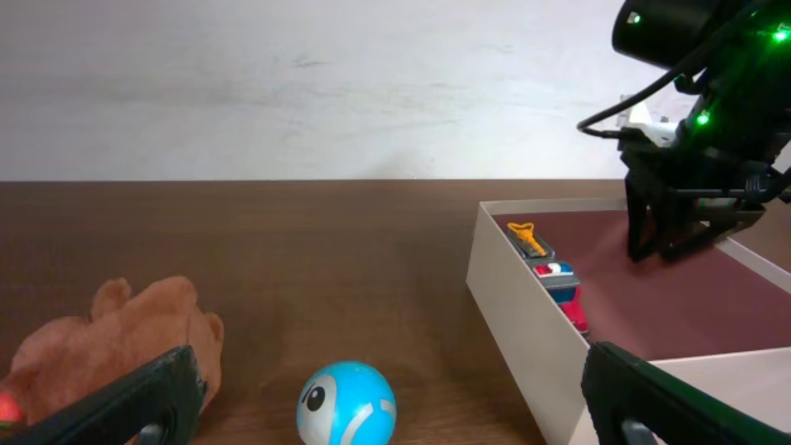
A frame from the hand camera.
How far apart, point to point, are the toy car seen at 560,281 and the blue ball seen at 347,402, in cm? 18.7 cm.
